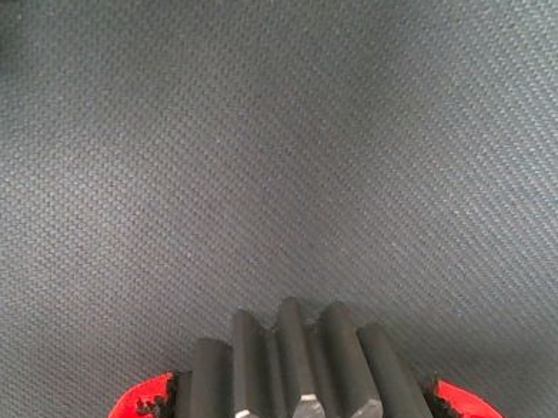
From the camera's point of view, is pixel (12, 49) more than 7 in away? No
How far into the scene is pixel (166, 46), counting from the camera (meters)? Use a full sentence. Looking through the camera, pixel (166, 46) is about 0.077 m away.
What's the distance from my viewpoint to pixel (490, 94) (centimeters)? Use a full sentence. The distance from the camera to pixel (490, 94) is 8.4 cm.
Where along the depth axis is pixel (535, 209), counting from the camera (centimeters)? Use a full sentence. In this image, the depth of pixel (535, 209) is roughly 9.2 cm.
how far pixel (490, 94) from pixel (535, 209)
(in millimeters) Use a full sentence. A string stretched from pixel (490, 94) to pixel (535, 209) would measure 21 mm.
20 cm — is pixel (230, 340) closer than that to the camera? Yes
